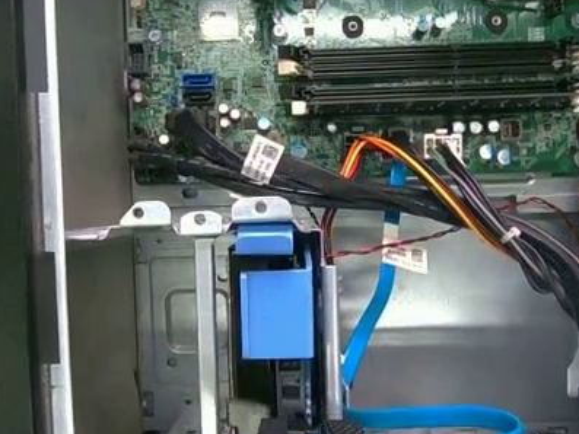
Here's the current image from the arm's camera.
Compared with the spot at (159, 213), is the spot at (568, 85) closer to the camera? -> Nope.
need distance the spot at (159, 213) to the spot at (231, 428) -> Close to 0.070 meters.
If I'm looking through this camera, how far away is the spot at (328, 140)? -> Maybe 0.308 meters.
